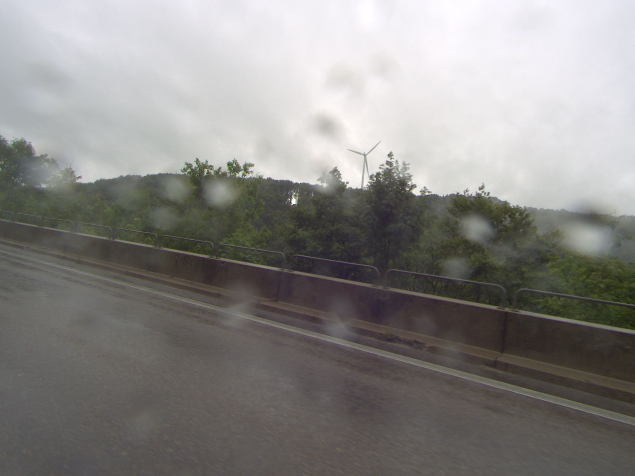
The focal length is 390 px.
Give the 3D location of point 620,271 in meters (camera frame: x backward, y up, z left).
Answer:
(-10.26, -0.89, -8.36)

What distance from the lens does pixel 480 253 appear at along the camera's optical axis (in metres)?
15.9

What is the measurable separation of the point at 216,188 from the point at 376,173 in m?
9.76

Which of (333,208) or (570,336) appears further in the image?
(333,208)

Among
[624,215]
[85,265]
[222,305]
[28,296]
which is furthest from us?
[624,215]

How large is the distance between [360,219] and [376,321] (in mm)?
8408

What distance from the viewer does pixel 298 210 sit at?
1607 centimetres

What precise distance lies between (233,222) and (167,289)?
9.41 meters

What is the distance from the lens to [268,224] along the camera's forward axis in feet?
95.7

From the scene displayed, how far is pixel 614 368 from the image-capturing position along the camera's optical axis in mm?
5556

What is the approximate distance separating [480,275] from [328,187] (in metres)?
6.88

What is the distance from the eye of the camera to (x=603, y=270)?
36.7ft

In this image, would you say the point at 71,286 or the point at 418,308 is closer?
the point at 418,308

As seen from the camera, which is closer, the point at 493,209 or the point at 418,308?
the point at 418,308

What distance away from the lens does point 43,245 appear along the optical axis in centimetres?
1568

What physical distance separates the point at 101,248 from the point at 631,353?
14.5 meters

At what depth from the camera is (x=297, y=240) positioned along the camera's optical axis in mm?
16002

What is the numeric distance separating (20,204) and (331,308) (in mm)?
30816

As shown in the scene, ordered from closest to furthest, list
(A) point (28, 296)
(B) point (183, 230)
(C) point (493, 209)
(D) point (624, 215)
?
1. (A) point (28, 296)
2. (C) point (493, 209)
3. (D) point (624, 215)
4. (B) point (183, 230)

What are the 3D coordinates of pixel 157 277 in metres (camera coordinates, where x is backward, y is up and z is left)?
(-11.10, -1.04, 4.41)

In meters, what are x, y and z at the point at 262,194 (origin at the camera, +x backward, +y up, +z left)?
(-29.05, 3.03, 4.00)

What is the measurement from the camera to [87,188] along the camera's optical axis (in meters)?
43.9

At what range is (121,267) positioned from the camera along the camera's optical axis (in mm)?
12190
